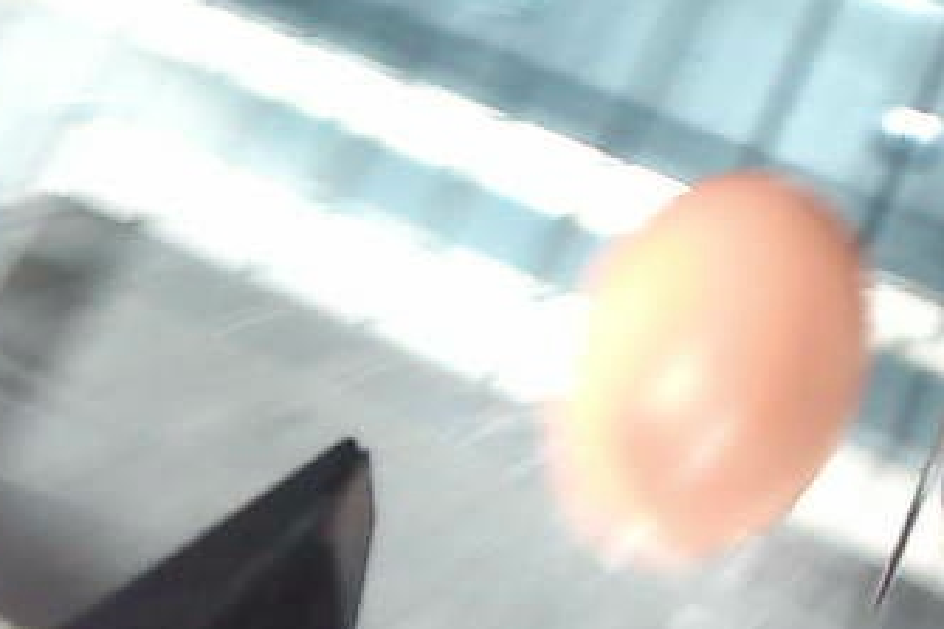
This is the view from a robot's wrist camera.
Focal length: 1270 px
The approach-axis offset between the TCP and the egg is 68 mm.
In this image, the egg sits on the gripper's right.
